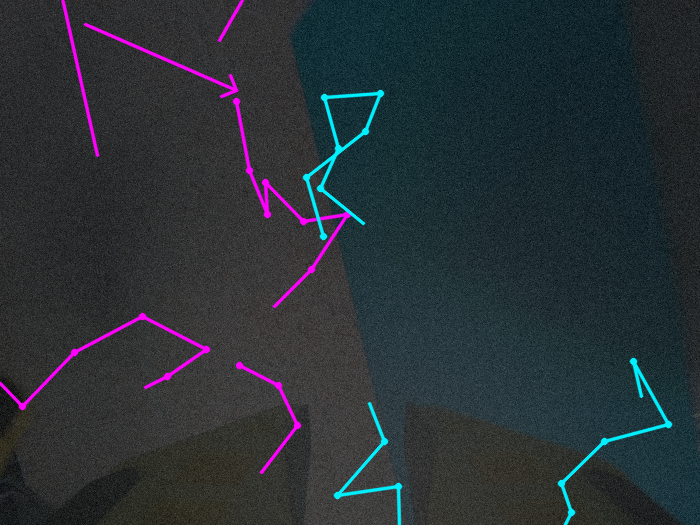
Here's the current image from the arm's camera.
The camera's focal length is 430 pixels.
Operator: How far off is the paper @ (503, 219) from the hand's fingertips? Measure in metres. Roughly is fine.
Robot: 0.07 m
